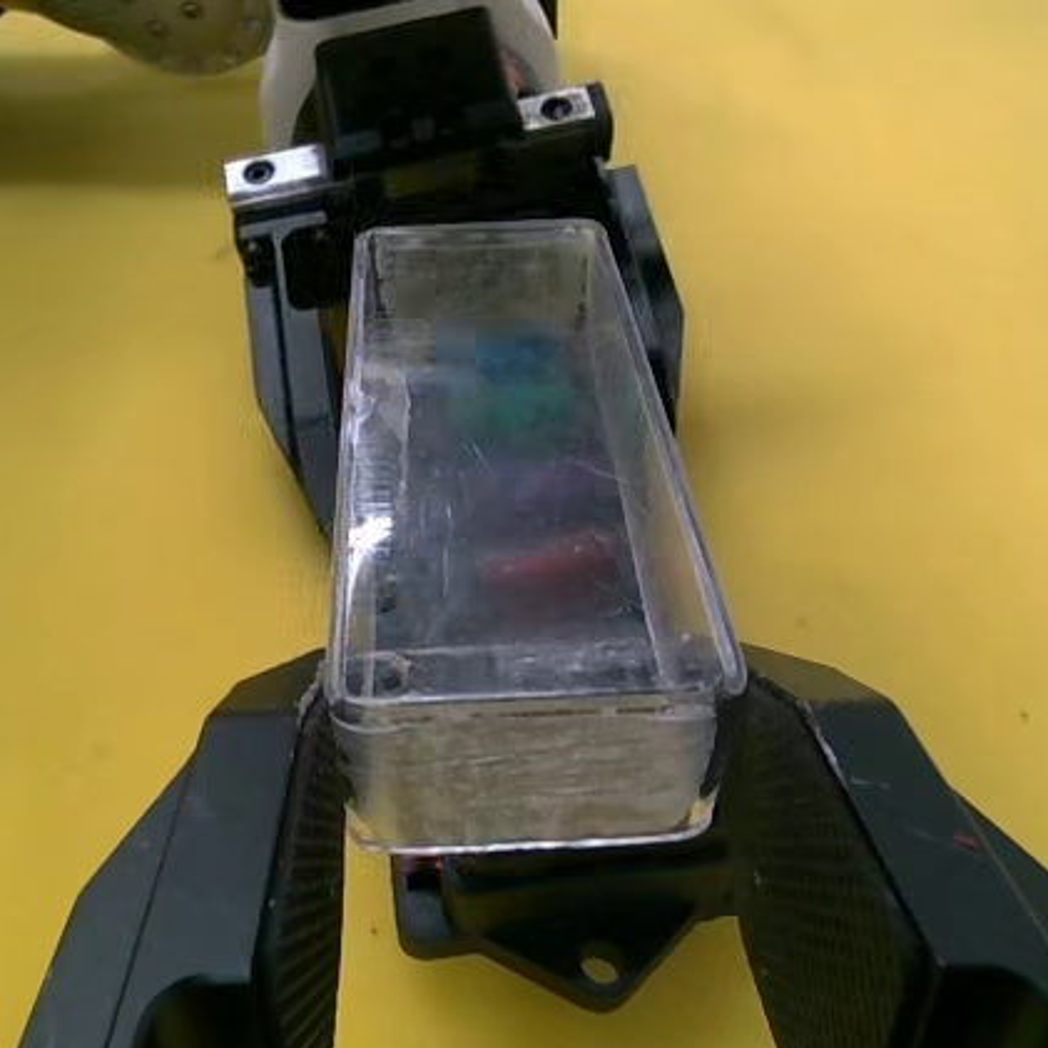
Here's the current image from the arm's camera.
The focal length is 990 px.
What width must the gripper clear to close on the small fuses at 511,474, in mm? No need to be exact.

36 mm.

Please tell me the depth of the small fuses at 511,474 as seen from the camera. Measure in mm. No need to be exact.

109 mm.

